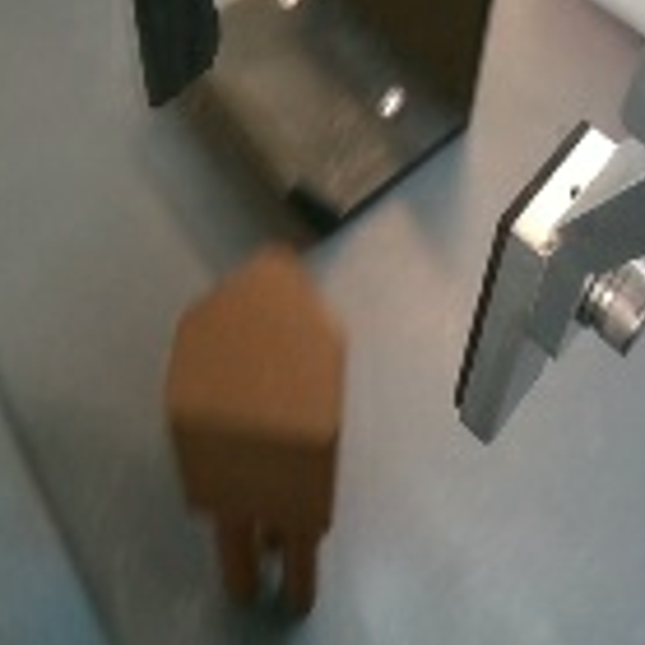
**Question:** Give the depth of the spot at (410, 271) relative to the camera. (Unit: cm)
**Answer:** 30.3 cm or so.

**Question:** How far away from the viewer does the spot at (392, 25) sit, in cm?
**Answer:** Maybe 34.8 cm.

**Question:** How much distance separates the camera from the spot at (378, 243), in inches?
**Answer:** The spot at (378, 243) sits about 12.2 in away.

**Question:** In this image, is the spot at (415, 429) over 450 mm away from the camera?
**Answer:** nope

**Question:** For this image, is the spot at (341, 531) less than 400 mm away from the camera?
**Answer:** yep

